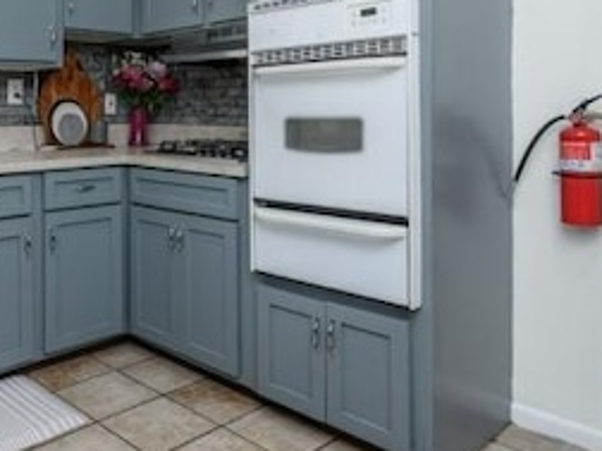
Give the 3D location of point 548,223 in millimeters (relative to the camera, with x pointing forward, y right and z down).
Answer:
(2537, 852, -35)

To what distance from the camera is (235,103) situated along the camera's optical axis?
3396 mm

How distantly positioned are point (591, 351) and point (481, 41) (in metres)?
1.13

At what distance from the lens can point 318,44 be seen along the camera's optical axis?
2.19 metres

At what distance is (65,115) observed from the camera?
330cm

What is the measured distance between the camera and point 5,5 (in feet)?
8.86

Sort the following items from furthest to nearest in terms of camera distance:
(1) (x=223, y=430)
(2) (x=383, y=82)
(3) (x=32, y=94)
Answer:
(3) (x=32, y=94)
(1) (x=223, y=430)
(2) (x=383, y=82)

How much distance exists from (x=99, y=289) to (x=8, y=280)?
0.48 meters

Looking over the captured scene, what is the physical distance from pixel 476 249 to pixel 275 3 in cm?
111

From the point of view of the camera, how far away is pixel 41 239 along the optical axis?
105 inches

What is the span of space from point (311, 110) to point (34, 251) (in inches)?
53.5

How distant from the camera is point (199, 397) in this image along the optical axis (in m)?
2.72

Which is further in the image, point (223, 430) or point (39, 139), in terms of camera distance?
point (39, 139)

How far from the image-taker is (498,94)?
2.43 metres

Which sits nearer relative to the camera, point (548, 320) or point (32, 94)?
point (548, 320)

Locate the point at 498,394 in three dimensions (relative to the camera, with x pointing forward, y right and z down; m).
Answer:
(2.61, 0.67, 0.58)

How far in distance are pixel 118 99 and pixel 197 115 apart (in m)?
0.51

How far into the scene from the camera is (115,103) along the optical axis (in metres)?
3.61

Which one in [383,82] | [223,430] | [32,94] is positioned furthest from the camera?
[32,94]

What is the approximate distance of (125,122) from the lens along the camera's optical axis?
12.0ft

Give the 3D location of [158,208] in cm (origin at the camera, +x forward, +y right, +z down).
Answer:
(287, -66, -8)

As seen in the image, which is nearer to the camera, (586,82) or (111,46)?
(586,82)

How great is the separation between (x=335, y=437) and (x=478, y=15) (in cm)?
157
